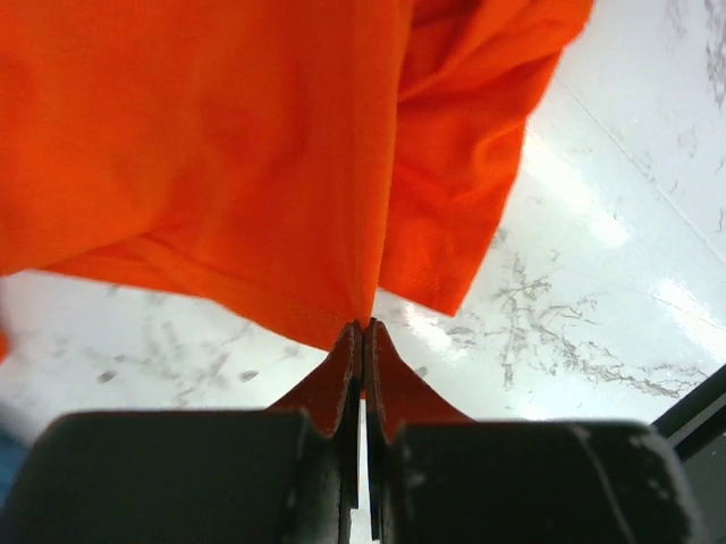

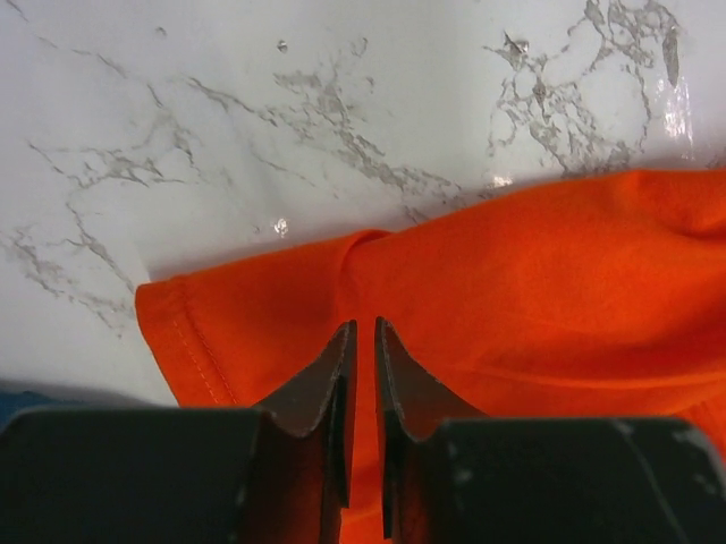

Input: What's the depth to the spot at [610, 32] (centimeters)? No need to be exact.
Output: 15 centimetres
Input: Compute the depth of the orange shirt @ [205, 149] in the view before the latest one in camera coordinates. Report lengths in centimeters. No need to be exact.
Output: 22 centimetres
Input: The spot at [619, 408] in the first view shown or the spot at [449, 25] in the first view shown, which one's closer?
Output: The spot at [449, 25] in the first view shown
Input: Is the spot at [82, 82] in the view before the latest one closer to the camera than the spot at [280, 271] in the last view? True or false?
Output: False
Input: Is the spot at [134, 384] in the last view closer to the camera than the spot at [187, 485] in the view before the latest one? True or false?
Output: False
